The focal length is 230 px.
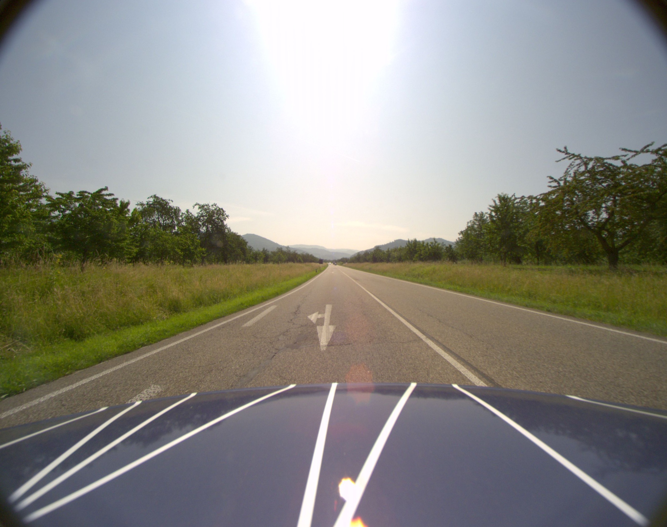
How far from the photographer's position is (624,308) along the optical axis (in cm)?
716

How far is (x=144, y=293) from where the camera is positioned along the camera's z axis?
325 inches

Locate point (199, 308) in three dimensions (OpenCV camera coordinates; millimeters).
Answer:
(-5271, 1637, 9094)

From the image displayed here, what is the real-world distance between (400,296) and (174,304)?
375 inches

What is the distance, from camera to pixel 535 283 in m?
11.8

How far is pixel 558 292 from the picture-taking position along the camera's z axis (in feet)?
30.9

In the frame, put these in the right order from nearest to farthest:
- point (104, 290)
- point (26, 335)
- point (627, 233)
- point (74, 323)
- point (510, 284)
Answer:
point (26, 335) < point (74, 323) < point (104, 290) < point (510, 284) < point (627, 233)

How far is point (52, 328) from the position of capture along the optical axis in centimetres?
534

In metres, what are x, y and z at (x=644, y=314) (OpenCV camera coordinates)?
(8.68, 1.34, 6.56)

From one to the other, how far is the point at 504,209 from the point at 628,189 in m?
8.70

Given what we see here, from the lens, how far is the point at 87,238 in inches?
567

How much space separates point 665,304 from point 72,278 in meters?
17.4

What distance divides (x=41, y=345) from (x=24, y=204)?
34.9 feet

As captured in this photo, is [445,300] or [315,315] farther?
[445,300]

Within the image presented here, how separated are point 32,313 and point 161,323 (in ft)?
8.44

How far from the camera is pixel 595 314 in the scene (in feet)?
24.5

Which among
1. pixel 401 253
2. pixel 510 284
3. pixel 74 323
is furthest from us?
pixel 401 253

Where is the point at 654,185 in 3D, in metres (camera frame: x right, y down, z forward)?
(19.39, -4.88, 14.19)

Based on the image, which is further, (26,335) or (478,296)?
(478,296)

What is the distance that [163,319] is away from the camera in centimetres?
728

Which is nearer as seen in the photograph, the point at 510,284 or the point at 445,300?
the point at 445,300

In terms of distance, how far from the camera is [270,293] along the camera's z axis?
12.6 meters

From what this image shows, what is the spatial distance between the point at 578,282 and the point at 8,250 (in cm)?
2353
